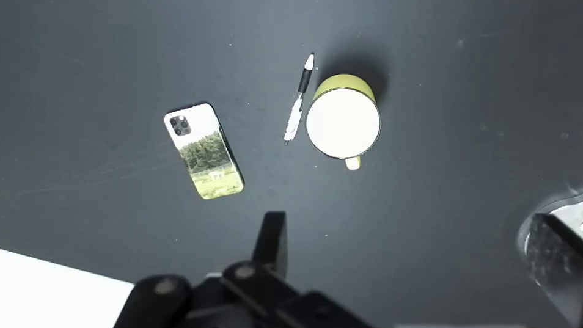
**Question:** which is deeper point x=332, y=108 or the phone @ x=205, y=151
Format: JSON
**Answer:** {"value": "phone @ x=205, y=151"}

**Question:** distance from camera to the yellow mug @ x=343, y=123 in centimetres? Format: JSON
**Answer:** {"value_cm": 55.5}

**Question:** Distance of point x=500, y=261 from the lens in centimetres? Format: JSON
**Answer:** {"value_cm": 73.4}

